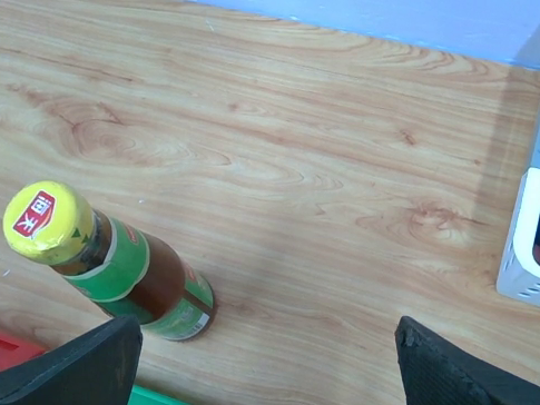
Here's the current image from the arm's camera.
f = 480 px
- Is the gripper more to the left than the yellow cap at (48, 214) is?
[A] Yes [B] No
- B
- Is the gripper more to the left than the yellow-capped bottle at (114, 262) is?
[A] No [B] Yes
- A
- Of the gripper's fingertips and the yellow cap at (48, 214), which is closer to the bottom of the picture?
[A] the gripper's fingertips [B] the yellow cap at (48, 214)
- A
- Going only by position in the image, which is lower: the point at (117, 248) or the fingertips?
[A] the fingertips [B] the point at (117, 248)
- A
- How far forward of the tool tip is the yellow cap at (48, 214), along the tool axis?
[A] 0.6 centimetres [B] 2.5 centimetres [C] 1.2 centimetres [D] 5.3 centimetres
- D
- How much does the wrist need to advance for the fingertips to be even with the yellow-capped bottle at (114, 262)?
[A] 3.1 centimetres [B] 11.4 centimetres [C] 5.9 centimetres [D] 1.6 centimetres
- C
